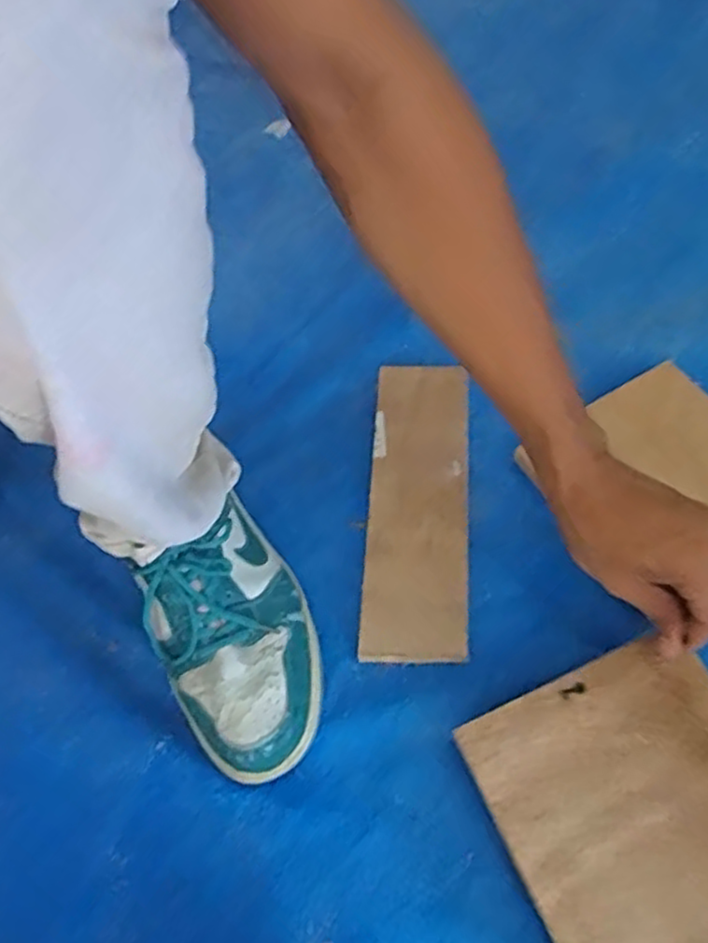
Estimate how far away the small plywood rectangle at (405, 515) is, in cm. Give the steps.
Edge pixels: (420, 365), (411, 662)
True size ≈ 23.4 cm
Size in the image = √((420 - 411)² + (662 - 365)²) = 297 px
Focal length ≈ 710 px
Depth = focal length · true size / size in the image = 710 · 23.4 / 297 = 55.9 cm
